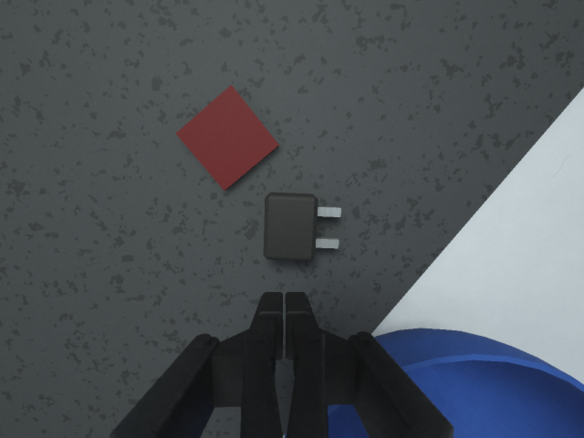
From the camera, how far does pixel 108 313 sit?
0.21 metres

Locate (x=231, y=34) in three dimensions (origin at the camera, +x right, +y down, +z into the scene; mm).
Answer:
(-40, -121, 181)

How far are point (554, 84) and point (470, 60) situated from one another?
61 mm

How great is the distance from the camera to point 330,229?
203 mm

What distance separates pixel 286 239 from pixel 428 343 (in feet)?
0.32

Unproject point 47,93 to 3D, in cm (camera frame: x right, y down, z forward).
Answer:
(-16.2, -8.3, 18.5)

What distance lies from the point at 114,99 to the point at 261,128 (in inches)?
3.95

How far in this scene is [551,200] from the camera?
20.6 centimetres

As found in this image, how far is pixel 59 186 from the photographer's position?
195mm

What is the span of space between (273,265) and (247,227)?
0.111 ft

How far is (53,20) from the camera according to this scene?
0.18 meters

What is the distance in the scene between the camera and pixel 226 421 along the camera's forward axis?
22.7cm

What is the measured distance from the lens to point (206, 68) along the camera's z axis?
0.605 ft

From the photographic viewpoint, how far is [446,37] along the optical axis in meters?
0.18

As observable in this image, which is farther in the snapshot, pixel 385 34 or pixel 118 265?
pixel 118 265

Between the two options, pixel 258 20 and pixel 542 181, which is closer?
pixel 258 20
